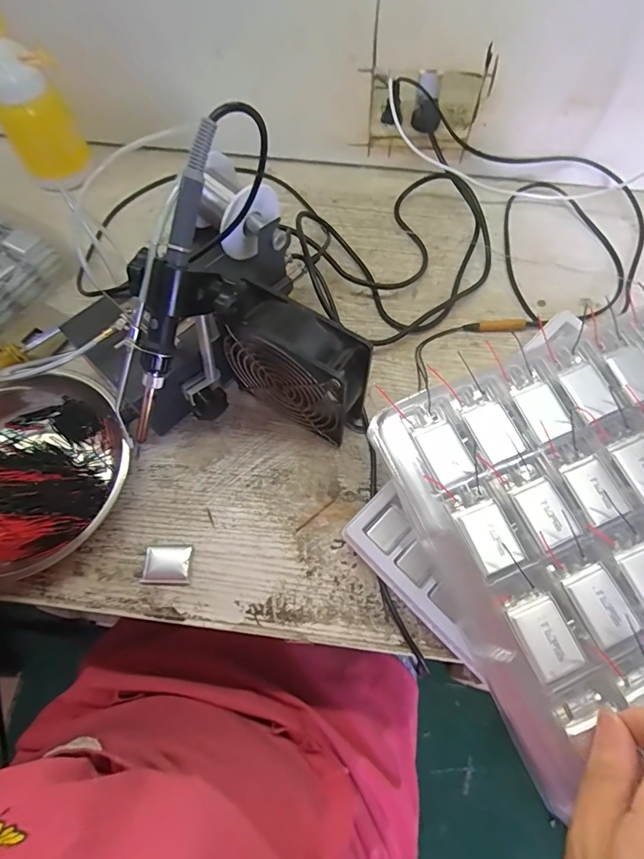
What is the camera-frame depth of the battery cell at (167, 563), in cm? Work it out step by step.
Opposite edges: (144, 565), (190, 565)
Real size across the view ≈ 3.9 cm
Size in pixels = 190 - 144 = 46 px
Focal length ≈ 440 px
Depth = focal length * real size / size in pixels = 440 * 3.9 / 46 = 37.3 cm
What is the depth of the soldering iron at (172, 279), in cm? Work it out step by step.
Opposite edges: (203, 119), (140, 443)
Real size across the view ≈ 20.7 cm
Size in pixels = sqrt((203 - 140)^2 + (443 - 119)^2) = 330 px
Depth = focal length * real size / size in pixels = 440 * 20.7 / 330 = 27.6 cm
